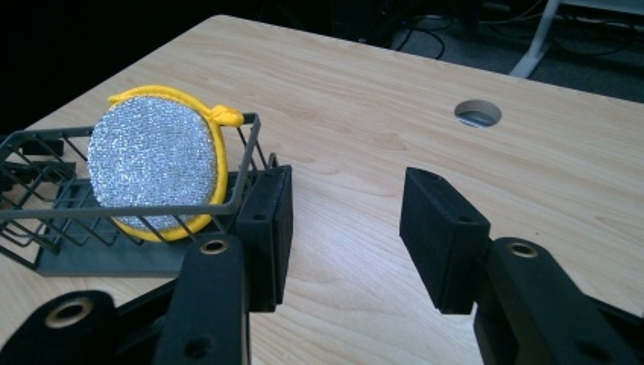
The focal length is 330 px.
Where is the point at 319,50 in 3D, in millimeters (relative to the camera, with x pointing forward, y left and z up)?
(509, 3, 203)

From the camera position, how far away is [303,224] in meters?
0.309

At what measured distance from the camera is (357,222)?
11.86 inches

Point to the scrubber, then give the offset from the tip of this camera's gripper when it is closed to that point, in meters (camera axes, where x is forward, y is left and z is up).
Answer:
(155,163), offset (0.132, 0.132, 0.020)

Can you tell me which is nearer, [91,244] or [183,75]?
[91,244]

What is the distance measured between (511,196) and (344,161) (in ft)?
0.529

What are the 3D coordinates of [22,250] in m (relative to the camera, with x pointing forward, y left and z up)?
(0.332, 0.303, -0.069)

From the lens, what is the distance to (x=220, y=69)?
1.690 feet

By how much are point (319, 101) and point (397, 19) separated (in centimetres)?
146.6

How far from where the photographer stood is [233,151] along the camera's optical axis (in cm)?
38.7

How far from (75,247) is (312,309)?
0.761 ft

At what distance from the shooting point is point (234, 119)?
22.8 cm

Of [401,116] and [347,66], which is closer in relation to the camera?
[401,116]

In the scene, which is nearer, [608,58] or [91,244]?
[91,244]

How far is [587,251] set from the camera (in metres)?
0.256

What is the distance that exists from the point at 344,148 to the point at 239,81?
0.219 m

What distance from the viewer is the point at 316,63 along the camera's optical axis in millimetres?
489

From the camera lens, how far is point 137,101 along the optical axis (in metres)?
0.244
